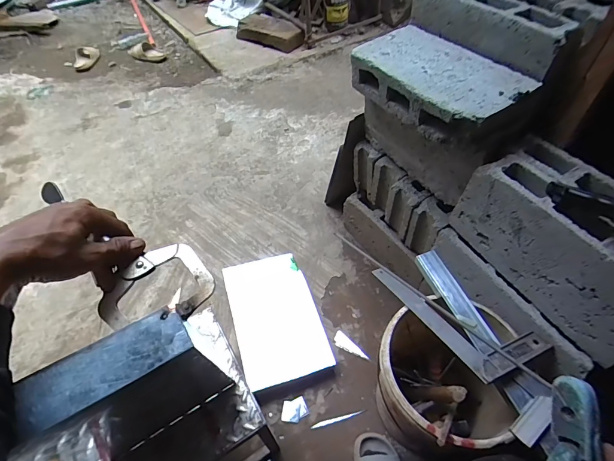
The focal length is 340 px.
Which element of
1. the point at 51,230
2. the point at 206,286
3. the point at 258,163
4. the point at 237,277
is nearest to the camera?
the point at 51,230

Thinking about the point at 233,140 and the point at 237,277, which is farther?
the point at 233,140

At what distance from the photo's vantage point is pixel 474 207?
74.6 centimetres

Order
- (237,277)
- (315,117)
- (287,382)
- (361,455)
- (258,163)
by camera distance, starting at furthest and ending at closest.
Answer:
(315,117), (258,163), (237,277), (287,382), (361,455)

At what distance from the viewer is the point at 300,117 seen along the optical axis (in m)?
1.887

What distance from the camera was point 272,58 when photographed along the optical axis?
2.231 meters

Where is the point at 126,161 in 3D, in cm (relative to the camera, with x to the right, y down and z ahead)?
(-89.4, -34.0, 168.8)

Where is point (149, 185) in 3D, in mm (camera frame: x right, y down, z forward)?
(-727, -209, 1577)

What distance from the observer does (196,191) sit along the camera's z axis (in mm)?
1541

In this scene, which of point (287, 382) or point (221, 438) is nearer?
point (221, 438)

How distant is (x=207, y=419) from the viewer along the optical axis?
685 mm

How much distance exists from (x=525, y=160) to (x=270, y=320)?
2.658 feet

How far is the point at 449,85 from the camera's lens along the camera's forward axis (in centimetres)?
70.3

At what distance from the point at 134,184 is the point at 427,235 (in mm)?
1320

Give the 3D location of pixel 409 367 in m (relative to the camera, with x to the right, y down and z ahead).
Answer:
(0.262, 0.352, 0.874)

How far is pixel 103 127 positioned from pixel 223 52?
0.963 metres

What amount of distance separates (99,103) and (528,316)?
2.334 m

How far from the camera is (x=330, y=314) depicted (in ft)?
3.797

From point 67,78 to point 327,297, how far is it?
231.1cm

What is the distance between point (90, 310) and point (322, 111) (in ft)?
4.815

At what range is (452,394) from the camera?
2.109ft

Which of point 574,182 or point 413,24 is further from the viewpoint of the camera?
point 413,24

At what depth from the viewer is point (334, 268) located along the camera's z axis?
4.195ft
